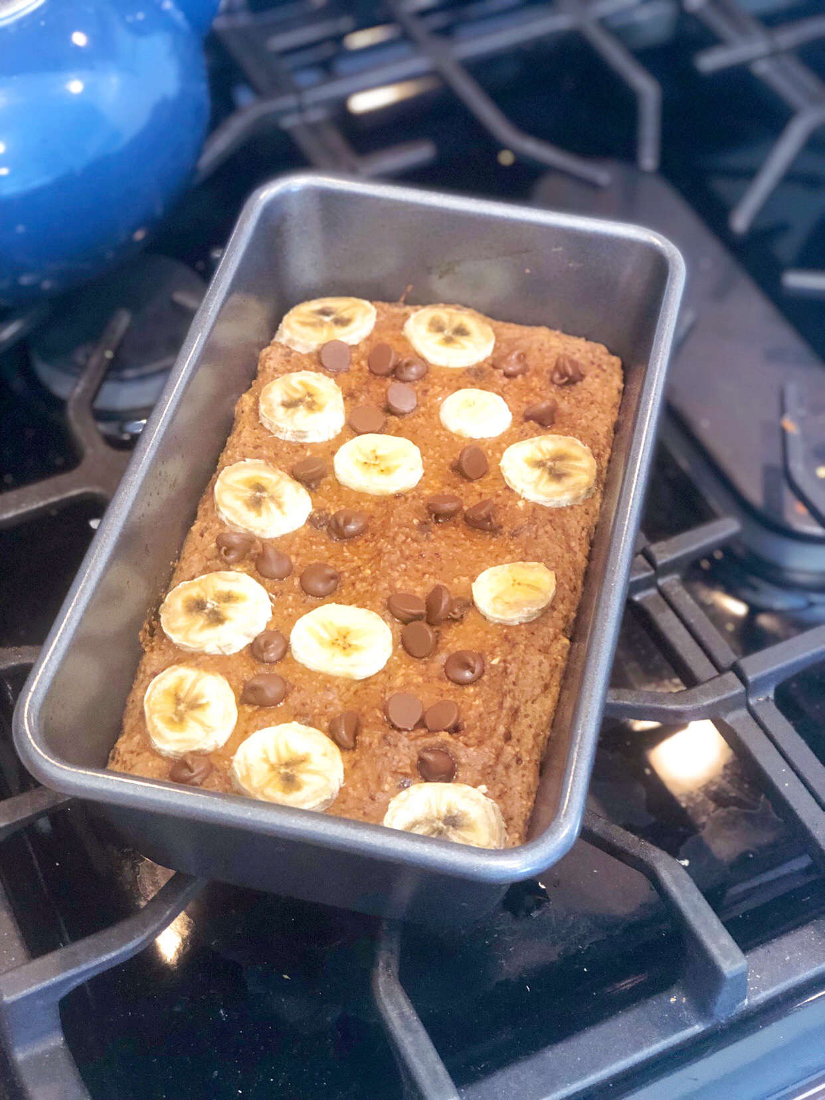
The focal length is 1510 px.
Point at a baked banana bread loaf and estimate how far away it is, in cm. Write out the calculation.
Location: (383, 571)
Opposite edges: (277, 800), (497, 325)
Apparent size = sqrt((497 - 277)^2 + (800 - 325)^2) = 523 px
Physical size ≈ 16.0 cm
Depth = focal length * physical size / apparent size = 1510 * 16.0 / 523 = 46.2 cm
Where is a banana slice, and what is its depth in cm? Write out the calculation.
Location: (448, 814)
Opposite edges: (390, 803), (504, 825)
Apparent size = sqrt((504 - 390)^2 + (825 - 803)^2) = 116 px
Physical size ≈ 3.2 cm
Depth = focal length * physical size / apparent size = 1510 * 3.2 / 116 = 41.7 cm
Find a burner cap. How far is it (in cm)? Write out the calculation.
Location: (141, 343)
Opposite edges: (46, 387), (198, 275)
Apparent size = sqrt((198 - 46)^2 + (387 - 275)^2) = 189 px
Physical size ≈ 6.8 cm
Depth = focal length * physical size / apparent size = 1510 * 6.8 / 189 = 54.3 cm
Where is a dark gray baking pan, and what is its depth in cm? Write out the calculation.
Location: (185, 461)
Opposite edges: (196, 873), (493, 202)
Apparent size = sqrt((493 - 196)^2 + (873 - 202)^2) = 734 px
Physical size ≈ 21.7 cm
Depth = focal length * physical size / apparent size = 1510 * 21.7 / 734 = 44.6 cm
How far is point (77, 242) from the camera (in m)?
0.483
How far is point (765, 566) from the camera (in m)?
0.510
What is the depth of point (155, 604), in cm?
45.7
